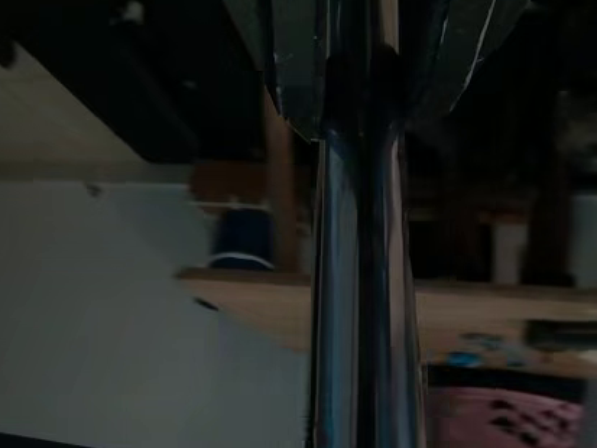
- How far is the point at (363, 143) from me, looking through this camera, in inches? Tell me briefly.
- The point at (363, 143) sits 3.6 in from the camera.
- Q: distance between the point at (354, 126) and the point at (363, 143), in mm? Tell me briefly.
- The Euclidean distance from the point at (354, 126) to the point at (363, 143) measures 3 mm.
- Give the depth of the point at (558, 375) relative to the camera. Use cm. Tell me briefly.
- From the lens, the point at (558, 375) is about 111.8 cm away.
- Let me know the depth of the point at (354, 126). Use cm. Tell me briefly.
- The distance between the lens and the point at (354, 126) is 9.2 cm.
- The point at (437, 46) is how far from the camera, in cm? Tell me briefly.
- In this image, the depth of the point at (437, 46) is roughly 7.8 cm.
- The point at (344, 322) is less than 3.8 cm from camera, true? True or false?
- False.
